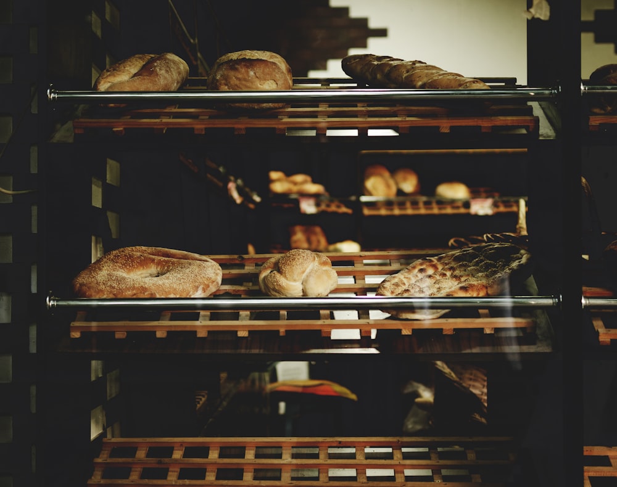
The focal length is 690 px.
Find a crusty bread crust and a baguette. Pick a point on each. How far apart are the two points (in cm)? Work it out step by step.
Crusty bread crust: pixel (459, 275), depth ≈ 121.5 cm
Baguette: pixel (405, 74), depth ≈ 129.4 cm
Offset across the image ≈ 38.2 cm
Depth offset = 129.4 - 121.5 = 7.9 cm
Distance = sqrt(offset across the image^2 + depth offset^2) = sqrt(38.2^2 + 7.9^2) = 39.0 cm
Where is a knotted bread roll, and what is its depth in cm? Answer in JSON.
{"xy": [298, 275], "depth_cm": 121.7}
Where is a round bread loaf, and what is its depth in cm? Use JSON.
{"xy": [149, 274], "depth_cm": 126.1}
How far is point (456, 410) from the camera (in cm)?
163.4
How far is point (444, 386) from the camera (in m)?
1.698
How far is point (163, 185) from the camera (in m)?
1.685
